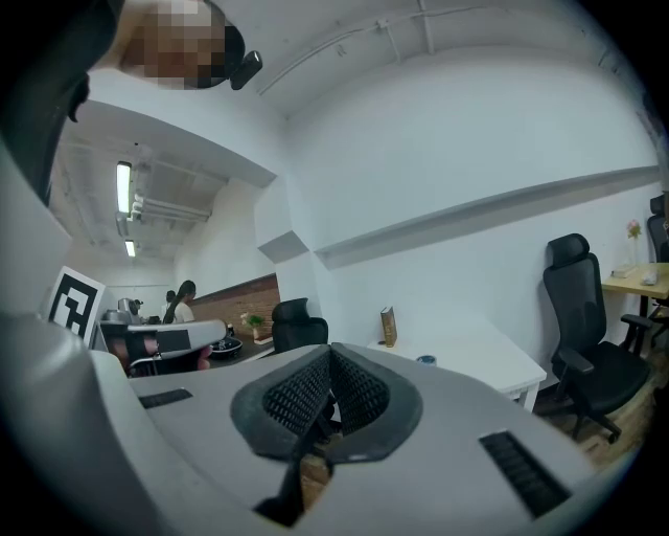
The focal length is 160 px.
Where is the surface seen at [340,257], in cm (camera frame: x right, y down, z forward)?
(4.9, -5.8, 118.7)

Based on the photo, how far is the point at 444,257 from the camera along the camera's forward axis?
2.786 feet

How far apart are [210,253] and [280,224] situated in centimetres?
191.6

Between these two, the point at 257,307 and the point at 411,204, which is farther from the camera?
the point at 257,307

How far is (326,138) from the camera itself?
1.115 meters

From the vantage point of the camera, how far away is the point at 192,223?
9.030ft

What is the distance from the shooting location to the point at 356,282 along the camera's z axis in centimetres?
112.0

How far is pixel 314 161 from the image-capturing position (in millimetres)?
1160

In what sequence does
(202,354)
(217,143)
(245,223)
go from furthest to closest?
(245,223), (217,143), (202,354)

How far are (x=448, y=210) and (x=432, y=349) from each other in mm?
768

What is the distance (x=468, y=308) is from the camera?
0.767 m

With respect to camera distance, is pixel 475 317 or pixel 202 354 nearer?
pixel 202 354

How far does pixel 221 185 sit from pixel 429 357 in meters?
3.167

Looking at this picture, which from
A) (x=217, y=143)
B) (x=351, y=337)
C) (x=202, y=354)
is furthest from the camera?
(x=351, y=337)

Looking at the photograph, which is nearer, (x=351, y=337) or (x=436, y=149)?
(x=436, y=149)

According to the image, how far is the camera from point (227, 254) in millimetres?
1826

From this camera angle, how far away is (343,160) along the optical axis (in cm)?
103.2

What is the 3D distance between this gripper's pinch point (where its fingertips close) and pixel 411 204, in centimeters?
92.7

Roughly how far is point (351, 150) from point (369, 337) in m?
1.368

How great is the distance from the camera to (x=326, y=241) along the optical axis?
1.072m

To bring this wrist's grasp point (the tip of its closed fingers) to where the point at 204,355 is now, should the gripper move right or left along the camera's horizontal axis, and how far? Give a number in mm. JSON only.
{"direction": "left", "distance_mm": 139}

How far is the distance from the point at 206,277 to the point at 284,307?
6.925 feet

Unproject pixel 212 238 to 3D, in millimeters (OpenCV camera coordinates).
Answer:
(-1906, -418, 2116)

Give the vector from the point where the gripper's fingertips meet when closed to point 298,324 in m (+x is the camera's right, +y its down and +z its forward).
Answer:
(-0.228, 0.342, 0.895)

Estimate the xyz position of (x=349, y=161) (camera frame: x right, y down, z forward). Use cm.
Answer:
(11.4, -73.6, 100.9)

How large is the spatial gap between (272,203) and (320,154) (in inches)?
22.24

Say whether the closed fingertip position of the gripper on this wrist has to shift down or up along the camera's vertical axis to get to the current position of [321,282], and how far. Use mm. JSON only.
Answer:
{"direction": "down", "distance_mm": 71}
